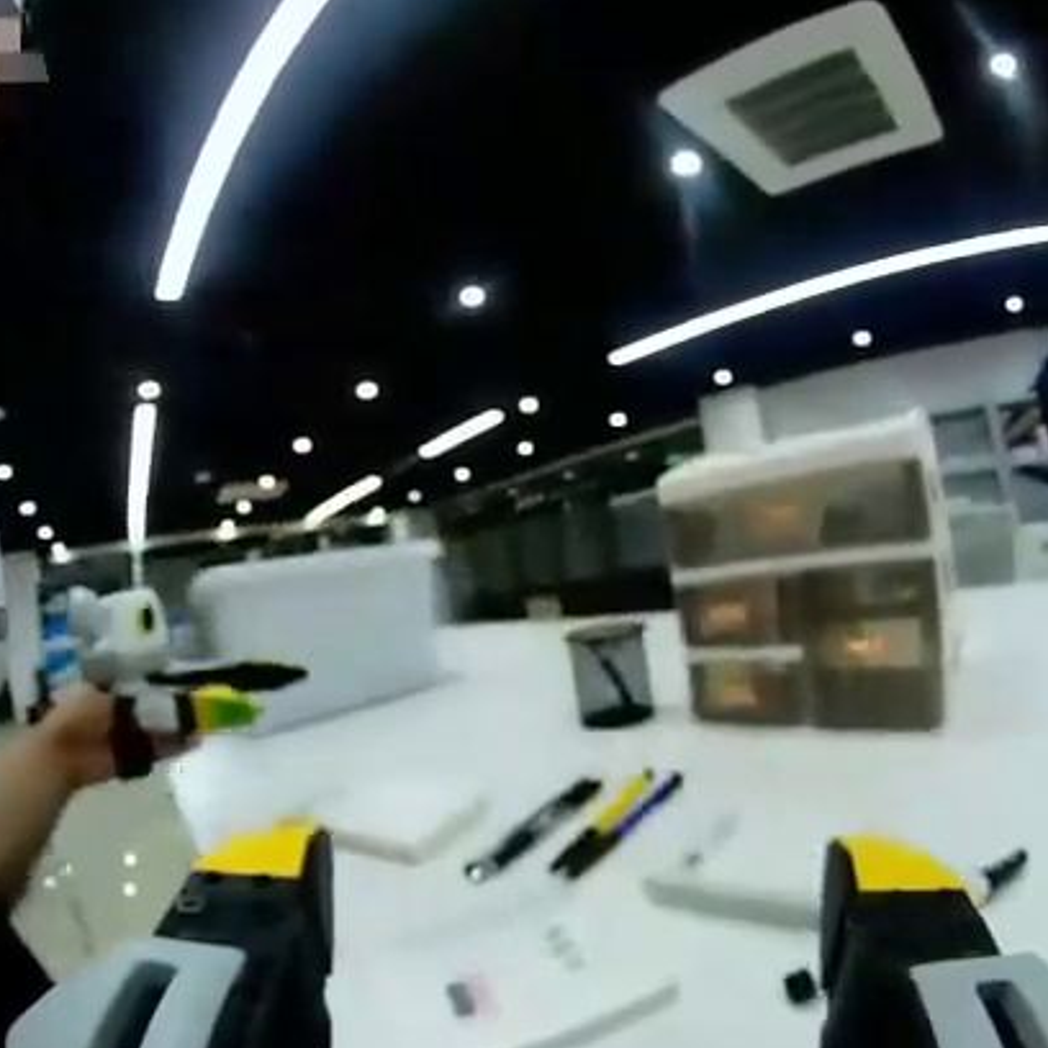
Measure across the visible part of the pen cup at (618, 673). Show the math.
Real size ≈ 7.5 cm
Edges: (574, 680), (648, 669)
Apparent size = √((648 − 574)² + (680 − 669)²) = 75 px
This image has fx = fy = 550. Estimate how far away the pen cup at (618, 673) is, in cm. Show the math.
Distance from the camera = focal length × real size ÷ apparent size = 550 × 7.5 ÷ 75 = 55.0 cm
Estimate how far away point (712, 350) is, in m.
4.739
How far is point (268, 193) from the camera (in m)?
1.720
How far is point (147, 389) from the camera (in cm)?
292.7
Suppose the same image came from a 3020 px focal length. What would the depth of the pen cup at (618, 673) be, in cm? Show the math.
Distance from the camera = focal length × real size ÷ apparent size = 3020 × 7.5 ÷ 75 = 302.0 cm
